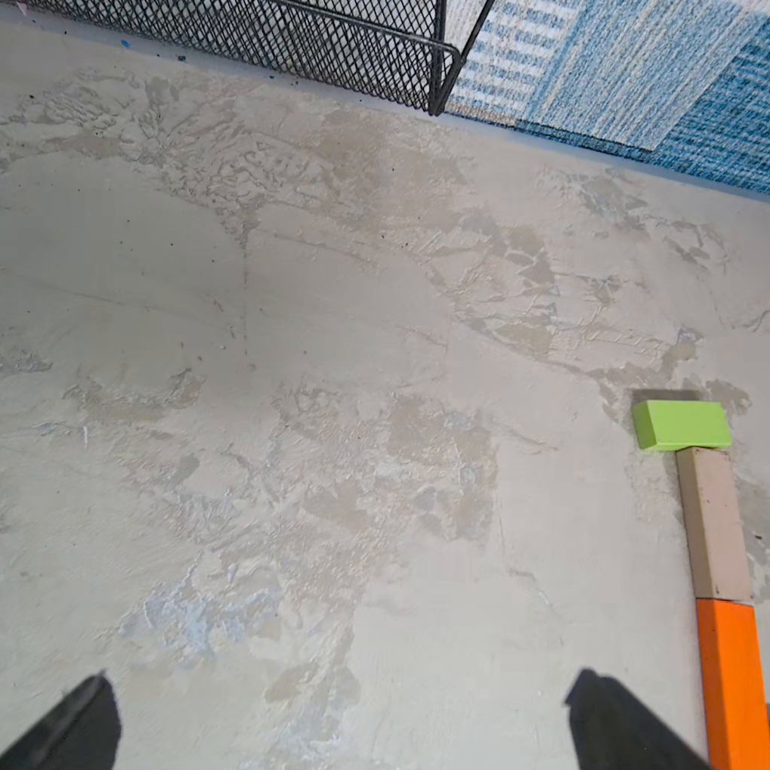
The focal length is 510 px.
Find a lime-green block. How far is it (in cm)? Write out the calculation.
Location: (675, 422)
Endpoints: (635, 427), (726, 421)
Span in pixels = √((726 − 635)² + (427 − 421)²) = 91 px
Physical span ≈ 6.4 cm
Depth = focal length × physical span / span in pixels = 510 × 6.4 / 91 = 35.9 cm
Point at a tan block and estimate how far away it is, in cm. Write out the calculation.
Location: (705, 470)
Endpoints: (686, 529), (741, 522)
Span in pixels = √((741 − 686)² + (529 − 522)²) = 55 px
Physical span ≈ 3.5 cm
Depth = focal length × physical span / span in pixels = 510 × 3.5 / 55 = 32.5 cm
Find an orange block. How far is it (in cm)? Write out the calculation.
Location: (740, 750)
Endpoints: (703, 694), (763, 688)
Span in pixels = √((763 − 703)² + (694 − 688)²) = 60 px
Physical span ≈ 3.4 cm
Depth = focal length × physical span / span in pixels = 510 × 3.4 / 60 = 28.9 cm
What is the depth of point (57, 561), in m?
0.25
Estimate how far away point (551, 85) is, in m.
0.38
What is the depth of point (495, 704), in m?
0.28
